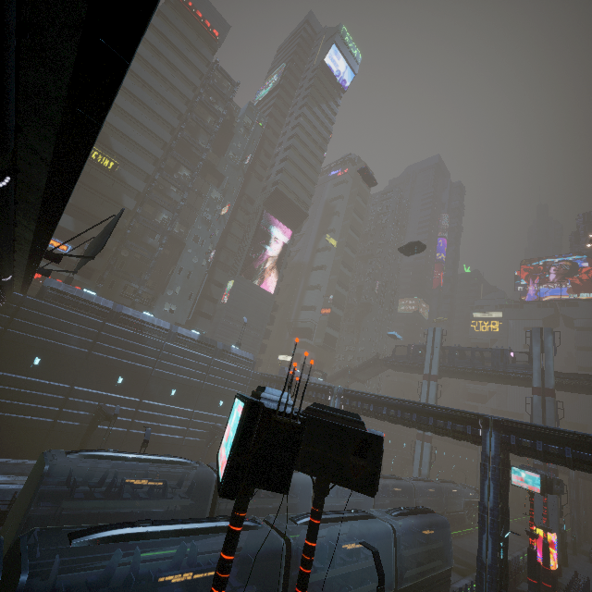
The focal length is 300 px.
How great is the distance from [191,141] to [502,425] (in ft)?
171

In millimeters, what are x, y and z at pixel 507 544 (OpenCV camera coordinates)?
(13947, 16388, 19531)

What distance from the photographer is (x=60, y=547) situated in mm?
11391

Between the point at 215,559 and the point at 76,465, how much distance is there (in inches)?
853

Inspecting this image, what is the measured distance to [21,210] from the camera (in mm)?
7309

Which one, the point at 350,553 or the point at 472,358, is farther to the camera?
the point at 472,358

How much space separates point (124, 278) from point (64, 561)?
32997 mm

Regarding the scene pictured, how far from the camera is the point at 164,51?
143 ft

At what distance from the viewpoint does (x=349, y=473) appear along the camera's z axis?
7004 millimetres

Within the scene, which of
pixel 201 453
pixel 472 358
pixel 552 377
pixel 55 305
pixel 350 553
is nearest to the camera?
pixel 350 553

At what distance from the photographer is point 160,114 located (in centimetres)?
4256

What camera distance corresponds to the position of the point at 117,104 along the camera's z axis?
38.7 metres

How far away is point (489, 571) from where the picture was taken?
17.7 metres

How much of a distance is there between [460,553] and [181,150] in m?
66.7

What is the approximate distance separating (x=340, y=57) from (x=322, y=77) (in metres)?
7.36

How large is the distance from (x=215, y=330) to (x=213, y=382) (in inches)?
576

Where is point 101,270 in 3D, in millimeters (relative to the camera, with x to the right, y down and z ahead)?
(-25490, -3330, 38750)

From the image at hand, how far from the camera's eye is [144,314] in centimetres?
3127

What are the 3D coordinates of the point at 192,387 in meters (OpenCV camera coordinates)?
(-11.64, 10.28, 33.41)

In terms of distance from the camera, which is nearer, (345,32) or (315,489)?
(315,489)

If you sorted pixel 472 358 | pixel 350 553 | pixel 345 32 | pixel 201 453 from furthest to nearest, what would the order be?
1. pixel 345 32
2. pixel 472 358
3. pixel 201 453
4. pixel 350 553

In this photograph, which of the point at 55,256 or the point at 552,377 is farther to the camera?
the point at 552,377

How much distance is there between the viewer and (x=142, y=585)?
9.09m
